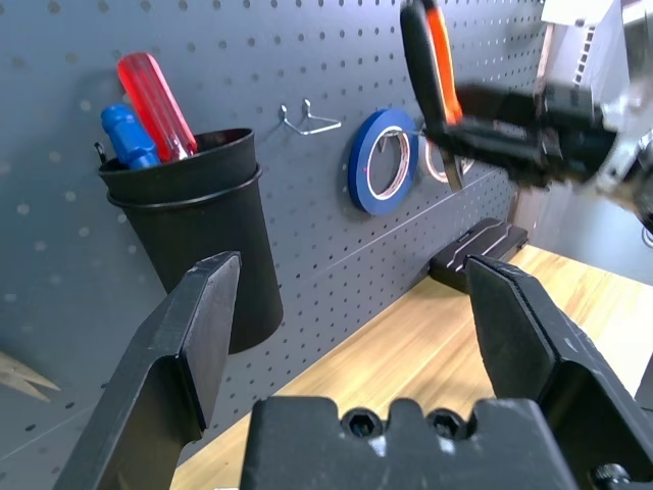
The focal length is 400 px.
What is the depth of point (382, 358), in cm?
49.2
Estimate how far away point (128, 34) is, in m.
0.24
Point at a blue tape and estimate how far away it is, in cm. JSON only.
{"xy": [386, 121], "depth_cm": 42.4}
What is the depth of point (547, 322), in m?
0.09
